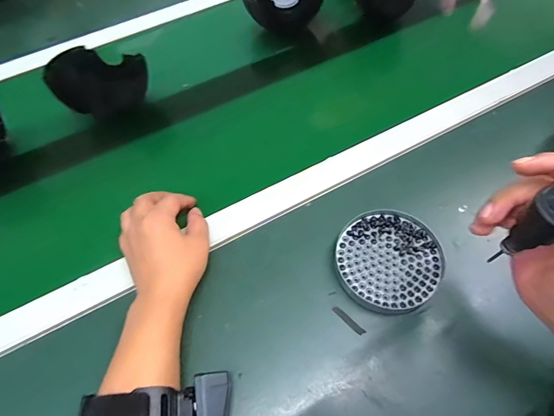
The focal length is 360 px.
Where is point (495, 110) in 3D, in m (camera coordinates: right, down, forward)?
(0.315, -0.139, 0.523)

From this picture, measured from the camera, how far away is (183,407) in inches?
11.89

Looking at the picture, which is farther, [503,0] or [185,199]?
[503,0]

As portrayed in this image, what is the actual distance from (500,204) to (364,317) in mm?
175

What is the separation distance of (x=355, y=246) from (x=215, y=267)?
158mm

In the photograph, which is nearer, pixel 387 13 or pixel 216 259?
pixel 216 259

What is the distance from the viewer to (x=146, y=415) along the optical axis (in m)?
0.28

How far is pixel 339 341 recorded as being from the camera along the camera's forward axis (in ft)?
1.19

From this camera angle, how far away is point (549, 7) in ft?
3.27

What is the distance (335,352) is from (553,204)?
9.10 inches

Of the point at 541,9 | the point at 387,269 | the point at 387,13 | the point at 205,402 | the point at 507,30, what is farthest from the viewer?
the point at 507,30

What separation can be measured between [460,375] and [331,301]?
142mm

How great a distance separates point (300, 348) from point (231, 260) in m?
0.12

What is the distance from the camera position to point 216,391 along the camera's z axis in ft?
1.03

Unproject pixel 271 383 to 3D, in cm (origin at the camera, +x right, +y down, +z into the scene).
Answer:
(-0.5, 17.3, 34.5)

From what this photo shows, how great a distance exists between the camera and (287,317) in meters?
0.38

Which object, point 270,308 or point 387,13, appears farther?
point 387,13

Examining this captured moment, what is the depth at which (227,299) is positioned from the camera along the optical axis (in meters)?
0.38

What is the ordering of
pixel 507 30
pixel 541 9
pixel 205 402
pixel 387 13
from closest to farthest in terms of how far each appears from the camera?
1. pixel 205 402
2. pixel 387 13
3. pixel 541 9
4. pixel 507 30

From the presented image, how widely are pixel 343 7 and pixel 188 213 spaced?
482 mm

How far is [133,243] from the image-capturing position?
14.71 inches

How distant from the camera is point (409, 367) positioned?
0.35 meters

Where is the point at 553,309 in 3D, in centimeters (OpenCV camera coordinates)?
(20.5, 7.6, 26.3)
